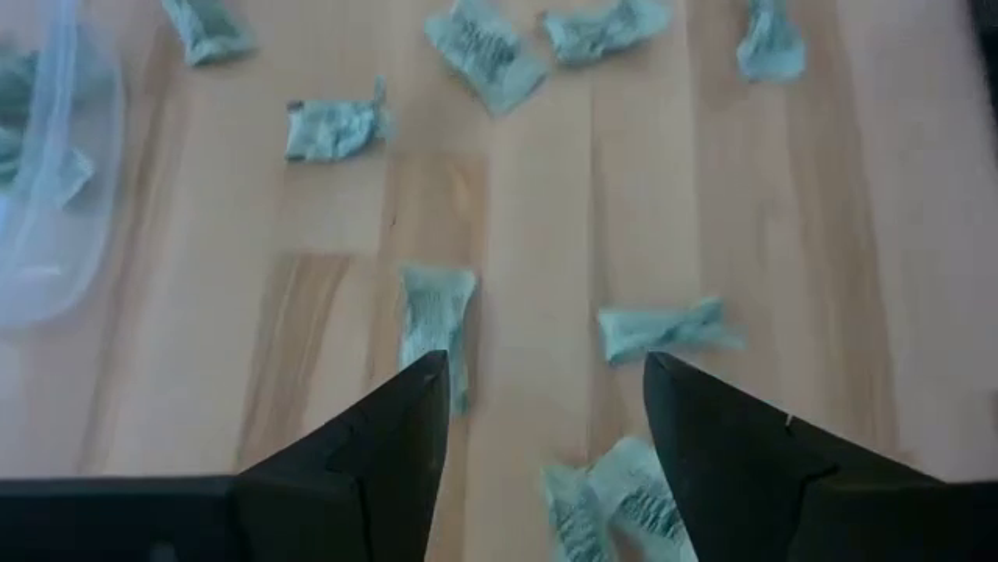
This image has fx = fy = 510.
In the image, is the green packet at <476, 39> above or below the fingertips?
Above.
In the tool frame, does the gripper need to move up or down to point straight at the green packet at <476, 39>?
Up.
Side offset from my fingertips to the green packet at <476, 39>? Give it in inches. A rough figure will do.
Left 1 in.
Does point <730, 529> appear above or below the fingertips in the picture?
Below.
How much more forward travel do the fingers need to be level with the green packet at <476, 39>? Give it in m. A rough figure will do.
Roughly 0.15 m.
